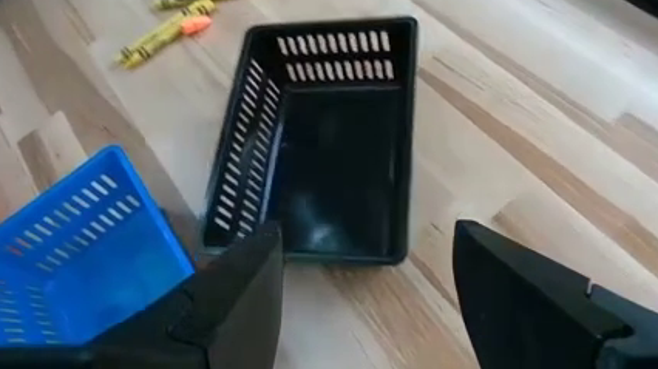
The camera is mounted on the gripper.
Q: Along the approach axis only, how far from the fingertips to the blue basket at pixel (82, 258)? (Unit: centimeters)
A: Approximately 19.4 centimeters.
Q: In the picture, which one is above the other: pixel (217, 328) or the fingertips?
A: The fingertips.
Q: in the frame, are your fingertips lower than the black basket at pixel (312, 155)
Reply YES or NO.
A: YES.
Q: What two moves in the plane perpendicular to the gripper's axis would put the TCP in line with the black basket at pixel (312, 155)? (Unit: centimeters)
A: Left by 2.1 centimeters; down by 6.3 centimeters.
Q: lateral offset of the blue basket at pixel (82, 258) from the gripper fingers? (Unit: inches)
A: Left by 7.0 inches.
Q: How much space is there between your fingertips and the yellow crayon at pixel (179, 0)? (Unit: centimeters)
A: Approximately 38.7 centimeters.
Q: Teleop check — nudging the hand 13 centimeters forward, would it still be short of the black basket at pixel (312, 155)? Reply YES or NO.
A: YES.
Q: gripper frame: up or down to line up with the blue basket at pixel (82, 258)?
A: Down.
